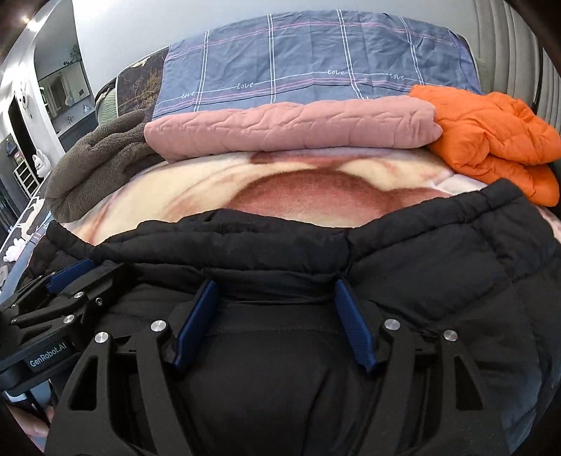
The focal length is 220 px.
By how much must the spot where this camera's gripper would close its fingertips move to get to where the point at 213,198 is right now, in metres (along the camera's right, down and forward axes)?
(-0.064, -0.065, 0.073)

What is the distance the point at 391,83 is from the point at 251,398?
36.84 inches

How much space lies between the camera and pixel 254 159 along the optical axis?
0.808 feet

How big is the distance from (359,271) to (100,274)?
16.3 centimetres

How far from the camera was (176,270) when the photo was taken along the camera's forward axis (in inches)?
4.59

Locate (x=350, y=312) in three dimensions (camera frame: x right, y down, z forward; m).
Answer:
(0.033, 0.038, 0.090)

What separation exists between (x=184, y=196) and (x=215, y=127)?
0.344ft

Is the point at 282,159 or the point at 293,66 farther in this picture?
the point at 293,66

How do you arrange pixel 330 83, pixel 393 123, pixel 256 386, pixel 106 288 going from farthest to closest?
pixel 330 83 > pixel 393 123 > pixel 106 288 > pixel 256 386

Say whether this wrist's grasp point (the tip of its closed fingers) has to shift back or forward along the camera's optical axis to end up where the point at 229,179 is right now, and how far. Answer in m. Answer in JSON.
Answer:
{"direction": "forward", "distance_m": 0.092}

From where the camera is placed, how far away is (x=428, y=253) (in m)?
0.11

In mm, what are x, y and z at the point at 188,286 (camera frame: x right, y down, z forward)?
(-53, 34, 117)

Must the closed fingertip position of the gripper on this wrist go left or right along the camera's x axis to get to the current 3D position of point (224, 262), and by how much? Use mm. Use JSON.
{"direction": "left", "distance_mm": 31}

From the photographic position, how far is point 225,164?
0.813 ft

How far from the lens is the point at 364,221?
0.489 feet

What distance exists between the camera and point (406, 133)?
7.45 inches

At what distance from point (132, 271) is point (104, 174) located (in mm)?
254

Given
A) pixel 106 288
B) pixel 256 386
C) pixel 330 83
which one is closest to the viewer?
pixel 256 386

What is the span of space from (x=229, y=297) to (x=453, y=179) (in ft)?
0.78

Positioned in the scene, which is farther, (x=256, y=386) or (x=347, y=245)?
(x=347, y=245)

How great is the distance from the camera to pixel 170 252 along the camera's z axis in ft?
0.39

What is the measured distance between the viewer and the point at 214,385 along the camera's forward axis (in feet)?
0.22

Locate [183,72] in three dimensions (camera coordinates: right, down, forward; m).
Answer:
(-0.441, -0.724, 0.738)

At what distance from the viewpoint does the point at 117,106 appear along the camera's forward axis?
2.886ft

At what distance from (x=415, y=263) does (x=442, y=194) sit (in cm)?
10.0

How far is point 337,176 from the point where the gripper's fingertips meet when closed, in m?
0.12

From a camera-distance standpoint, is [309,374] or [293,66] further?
[293,66]
